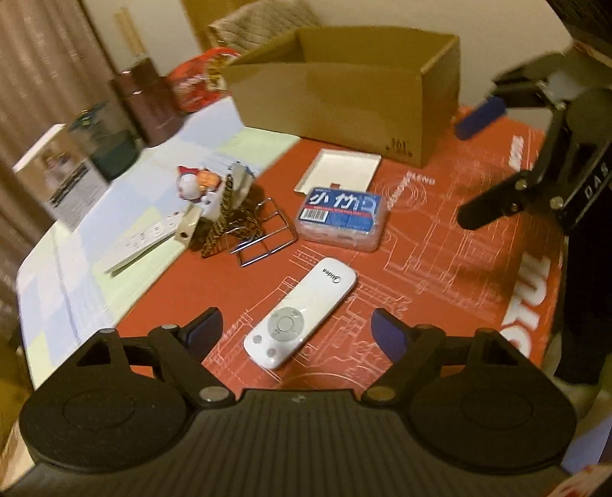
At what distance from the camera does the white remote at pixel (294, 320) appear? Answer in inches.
Estimated at 9.3in.
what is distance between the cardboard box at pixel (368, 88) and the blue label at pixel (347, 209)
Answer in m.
Straight line: 0.144m.
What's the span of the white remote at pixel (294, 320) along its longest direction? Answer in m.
Roughly 0.118m at its longest.
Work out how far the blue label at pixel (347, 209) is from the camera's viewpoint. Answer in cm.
That's 27.6cm.
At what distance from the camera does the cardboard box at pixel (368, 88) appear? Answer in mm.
Maybe 282mm.
